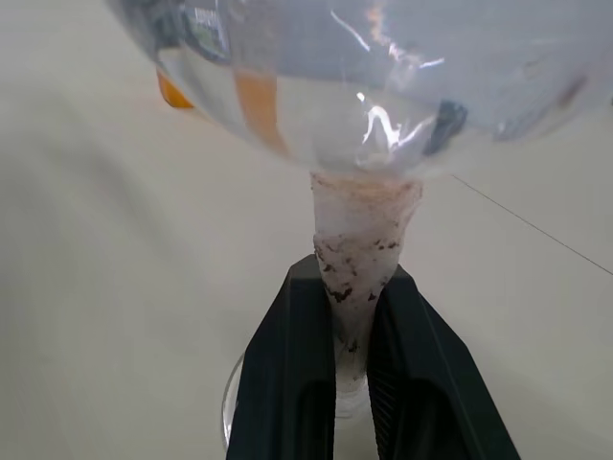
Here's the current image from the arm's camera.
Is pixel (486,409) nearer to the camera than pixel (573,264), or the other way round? Pixel (486,409) is nearer.
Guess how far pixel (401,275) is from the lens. About 0.076 m.
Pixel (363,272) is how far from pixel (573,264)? It comes to 0.176 m.
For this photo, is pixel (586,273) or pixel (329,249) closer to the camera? It looks like pixel (329,249) is nearer.
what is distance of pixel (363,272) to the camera Roughly 0.065 m from the viewpoint.
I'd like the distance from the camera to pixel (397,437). It's about 0.064 m away.
